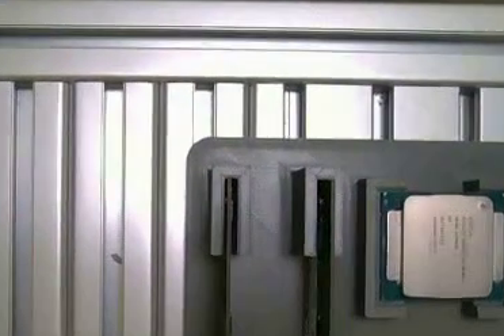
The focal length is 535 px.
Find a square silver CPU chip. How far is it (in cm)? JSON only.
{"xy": [446, 247], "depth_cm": 21.6}
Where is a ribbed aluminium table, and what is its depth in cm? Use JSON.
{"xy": [71, 304], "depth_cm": 23.9}
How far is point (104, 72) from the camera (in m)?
0.236
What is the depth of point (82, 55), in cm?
23.6
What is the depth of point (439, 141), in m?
0.230
